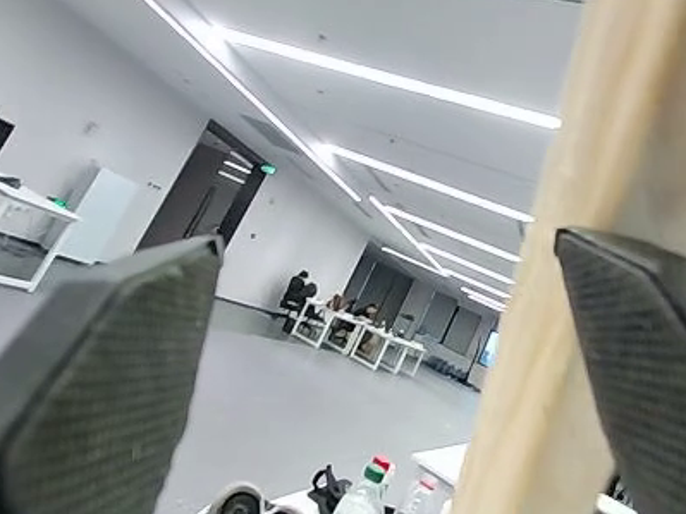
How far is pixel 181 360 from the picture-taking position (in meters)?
0.08

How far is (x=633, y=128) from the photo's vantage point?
0.10 metres

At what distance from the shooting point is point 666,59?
0.09 meters

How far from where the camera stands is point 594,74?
0.423 feet

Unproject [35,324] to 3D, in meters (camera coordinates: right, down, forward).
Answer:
(-0.037, 0.008, 0.064)

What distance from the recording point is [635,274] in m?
0.07

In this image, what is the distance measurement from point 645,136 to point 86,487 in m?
0.10

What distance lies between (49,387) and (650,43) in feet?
0.37

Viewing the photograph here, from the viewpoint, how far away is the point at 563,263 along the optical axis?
97 millimetres

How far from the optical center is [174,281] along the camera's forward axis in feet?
0.26

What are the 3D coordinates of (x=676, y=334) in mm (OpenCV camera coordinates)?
(40, 9, 62)

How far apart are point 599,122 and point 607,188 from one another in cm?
2.0

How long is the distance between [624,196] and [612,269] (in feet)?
0.10

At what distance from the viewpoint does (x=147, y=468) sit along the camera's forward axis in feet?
0.25

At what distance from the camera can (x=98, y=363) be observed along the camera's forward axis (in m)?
0.06

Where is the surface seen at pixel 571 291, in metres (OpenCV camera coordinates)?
(0.041, 0.006, 0.093)
